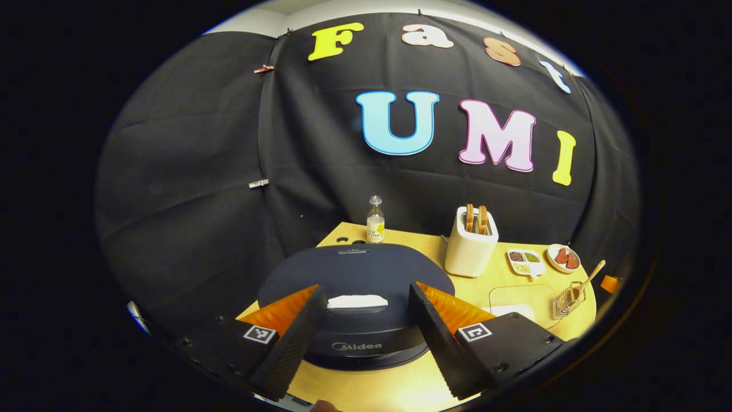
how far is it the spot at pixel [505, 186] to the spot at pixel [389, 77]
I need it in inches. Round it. Approximately 27 in.
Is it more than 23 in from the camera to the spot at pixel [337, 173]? Yes.
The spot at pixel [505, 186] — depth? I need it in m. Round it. Approximately 0.57 m.
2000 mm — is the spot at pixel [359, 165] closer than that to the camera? Yes.
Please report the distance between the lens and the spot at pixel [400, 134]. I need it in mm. Approximately 641 mm.
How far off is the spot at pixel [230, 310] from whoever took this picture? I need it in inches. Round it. Approximately 23 in.
